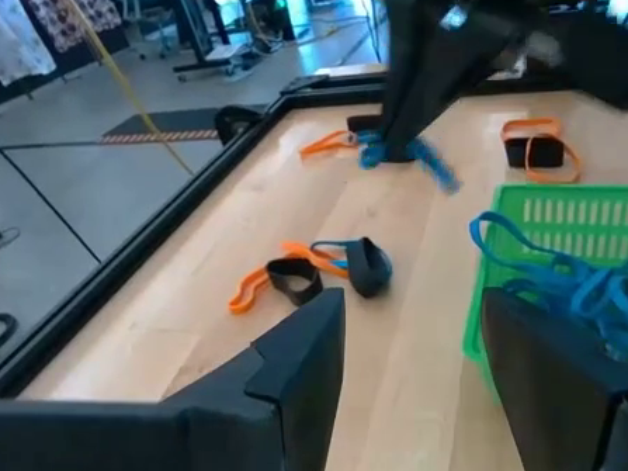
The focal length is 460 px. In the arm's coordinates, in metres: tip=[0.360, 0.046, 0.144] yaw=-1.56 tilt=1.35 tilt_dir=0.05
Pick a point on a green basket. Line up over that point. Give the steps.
Green basket: at (609, 224)
Where the gripper would land: below the picture
Error right in the picture ≈ 0.128 m
Error up in the picture ≈ 0.172 m
Picture right, in the arm's axes = (cos(yaw), sin(yaw)) = (cos(-1.56), sin(-1.56)) = (0.011, -1.000)
Picture up, in the arm's axes = (-sin(yaw), cos(yaw)) = (1.000, 0.011)
Move = error right × picture right + error up × picture up = 0.128 × (0.011, -1.000) + 0.172 × (1.000, 0.011) = (0.173, -0.126) m
Goal = tip + move = (0.360, 0.046) + (0.173, -0.126) = (0.533, -0.080) m
Length of the move = √(0.173² + (-0.126)²) = 0.214 m
Lined up to begin with (within 0.02 m)? 0.214 ≥ 0.02, so no
